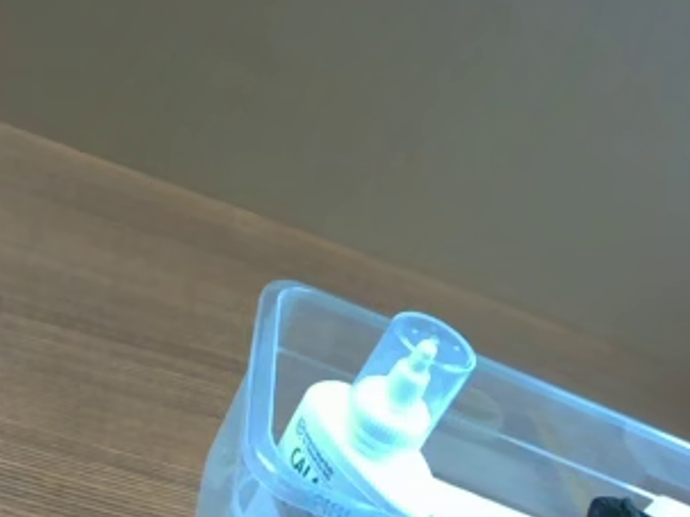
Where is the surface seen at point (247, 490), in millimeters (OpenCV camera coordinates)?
(-34, 79, 247)

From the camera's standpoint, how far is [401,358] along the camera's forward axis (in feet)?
0.795

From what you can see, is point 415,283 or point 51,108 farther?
point 415,283

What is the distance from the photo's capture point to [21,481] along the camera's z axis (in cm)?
28.8

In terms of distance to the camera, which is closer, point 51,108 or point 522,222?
point 51,108

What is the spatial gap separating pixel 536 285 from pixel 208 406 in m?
0.423

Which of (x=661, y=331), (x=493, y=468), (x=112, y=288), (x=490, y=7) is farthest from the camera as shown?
(x=661, y=331)

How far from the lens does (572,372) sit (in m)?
0.653

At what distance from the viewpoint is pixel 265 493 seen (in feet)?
0.776

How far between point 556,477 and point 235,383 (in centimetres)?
17.4

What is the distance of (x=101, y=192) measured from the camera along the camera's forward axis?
537mm

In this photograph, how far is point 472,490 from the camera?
390 millimetres

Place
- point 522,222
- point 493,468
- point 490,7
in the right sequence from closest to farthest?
1. point 493,468
2. point 490,7
3. point 522,222

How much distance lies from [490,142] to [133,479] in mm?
432

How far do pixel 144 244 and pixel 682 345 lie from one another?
0.561m

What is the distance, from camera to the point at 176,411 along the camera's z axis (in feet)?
1.223

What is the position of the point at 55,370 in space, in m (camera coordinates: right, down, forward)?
(-0.145, 0.056, 0.353)

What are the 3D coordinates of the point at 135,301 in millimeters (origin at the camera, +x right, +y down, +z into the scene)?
(-128, 26, 437)

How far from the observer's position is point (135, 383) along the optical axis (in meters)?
0.374

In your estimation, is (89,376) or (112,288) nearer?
(89,376)

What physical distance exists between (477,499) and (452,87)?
1.140ft

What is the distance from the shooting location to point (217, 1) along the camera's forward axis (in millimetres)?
543

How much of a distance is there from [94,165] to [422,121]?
0.878ft
